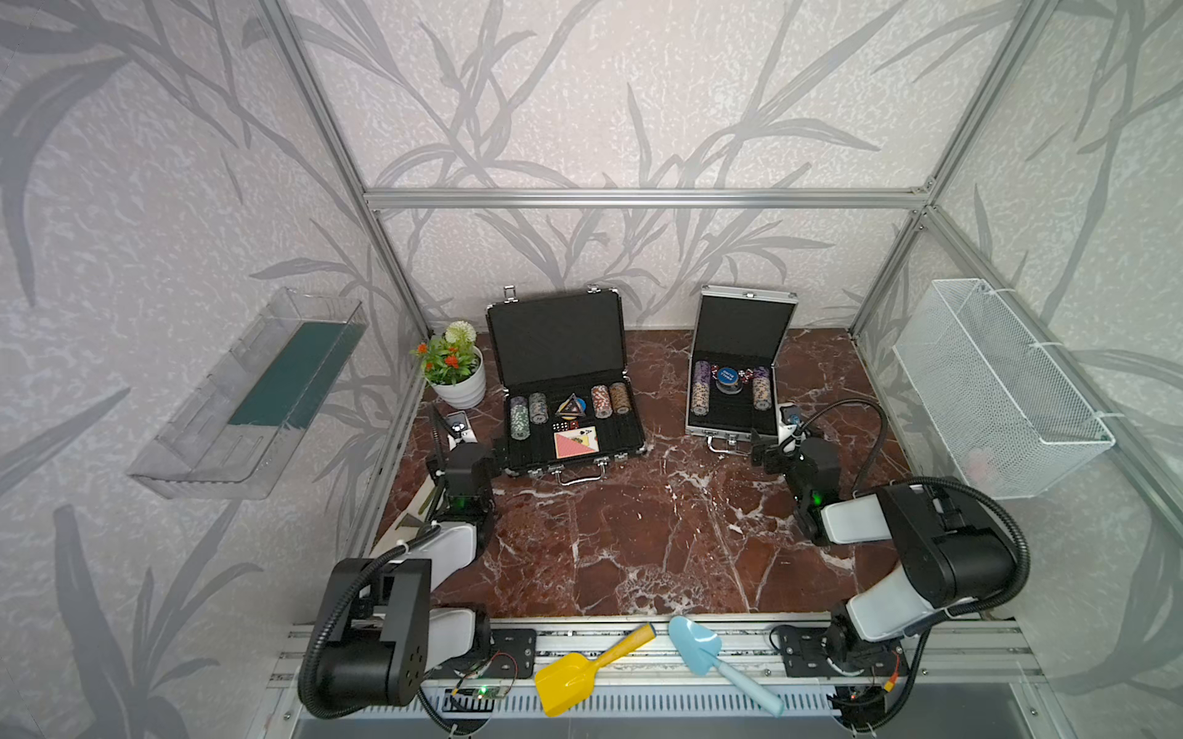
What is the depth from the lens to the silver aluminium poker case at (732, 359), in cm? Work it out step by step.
Edges: (690, 353), (775, 365)
True size ≈ 21.1 cm
Size in the image = √((775 − 690)² + (365 − 353)²) = 86 px
Focal length ≈ 450 px
Depth = focal length × true size / size in the image = 450 × 21.1 / 86 = 110.4 cm
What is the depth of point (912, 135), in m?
0.883
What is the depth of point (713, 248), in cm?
108.6
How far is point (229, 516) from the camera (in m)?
0.665
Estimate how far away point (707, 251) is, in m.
1.096
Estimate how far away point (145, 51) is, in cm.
53.9
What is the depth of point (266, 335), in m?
0.728
